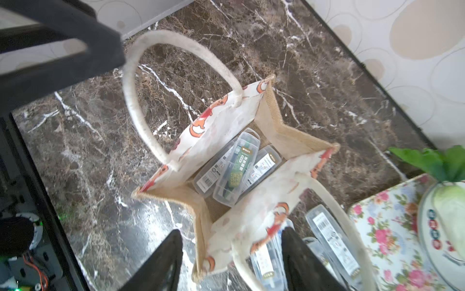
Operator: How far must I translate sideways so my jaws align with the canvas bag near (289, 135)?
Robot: 3.1 inches right.
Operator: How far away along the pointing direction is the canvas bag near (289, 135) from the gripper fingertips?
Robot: 5.7 inches.
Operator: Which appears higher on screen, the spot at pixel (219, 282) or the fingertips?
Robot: The fingertips.
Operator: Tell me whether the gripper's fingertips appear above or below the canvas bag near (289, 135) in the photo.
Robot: Below.
